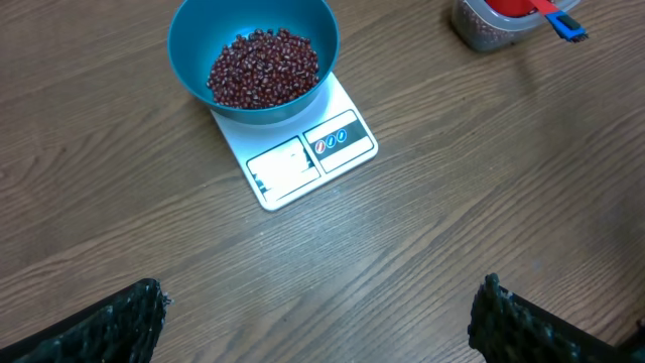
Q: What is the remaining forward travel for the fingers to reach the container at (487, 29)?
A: About 37.1 cm.
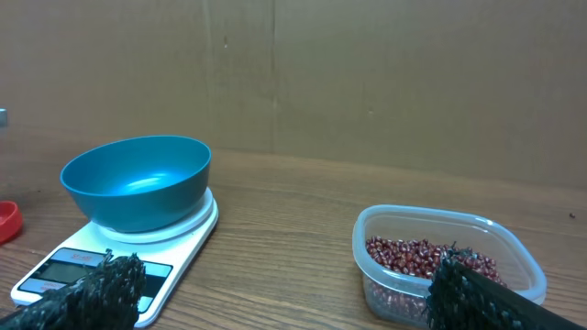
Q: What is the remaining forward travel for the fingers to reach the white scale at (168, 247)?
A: About 19.7 cm.
